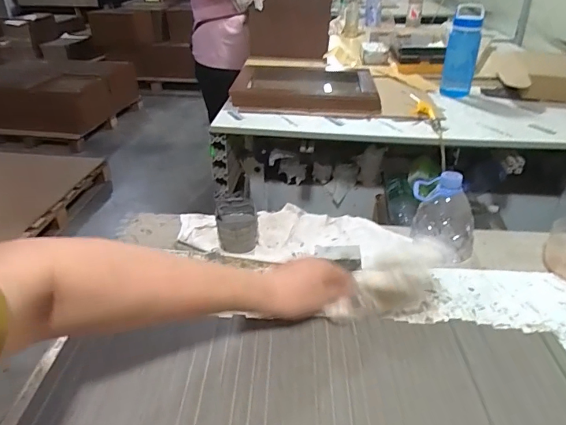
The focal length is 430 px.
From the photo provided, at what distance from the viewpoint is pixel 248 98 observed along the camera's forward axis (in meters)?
1.384

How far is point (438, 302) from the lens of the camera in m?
0.601

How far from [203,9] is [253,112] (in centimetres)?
104.0

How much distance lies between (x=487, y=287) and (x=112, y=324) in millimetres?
512

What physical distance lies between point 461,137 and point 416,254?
2.583ft

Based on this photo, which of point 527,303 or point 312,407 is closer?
point 312,407

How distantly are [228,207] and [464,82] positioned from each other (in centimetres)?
114.5

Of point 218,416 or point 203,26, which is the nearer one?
point 218,416

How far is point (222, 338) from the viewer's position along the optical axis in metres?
0.462

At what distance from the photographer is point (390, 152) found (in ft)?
5.219

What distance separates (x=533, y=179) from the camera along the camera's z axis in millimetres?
1570

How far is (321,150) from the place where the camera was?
1618mm

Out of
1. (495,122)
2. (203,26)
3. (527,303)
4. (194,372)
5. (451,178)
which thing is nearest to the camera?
(194,372)

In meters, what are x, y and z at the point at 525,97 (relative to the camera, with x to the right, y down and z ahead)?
(0.814, -0.385, 1.430)

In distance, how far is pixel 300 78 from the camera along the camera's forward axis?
173.1 centimetres

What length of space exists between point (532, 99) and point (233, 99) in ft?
3.269

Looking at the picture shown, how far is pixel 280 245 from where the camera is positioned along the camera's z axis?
0.699 meters

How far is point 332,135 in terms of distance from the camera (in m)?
1.261

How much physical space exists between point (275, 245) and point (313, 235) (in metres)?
0.072

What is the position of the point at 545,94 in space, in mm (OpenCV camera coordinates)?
(876, -393, 1423)

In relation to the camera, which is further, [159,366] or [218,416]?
[159,366]

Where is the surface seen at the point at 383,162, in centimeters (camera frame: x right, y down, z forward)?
(37.7, -18.6, 161.2)

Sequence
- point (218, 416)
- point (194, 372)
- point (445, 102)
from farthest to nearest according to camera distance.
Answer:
point (445, 102) > point (194, 372) > point (218, 416)
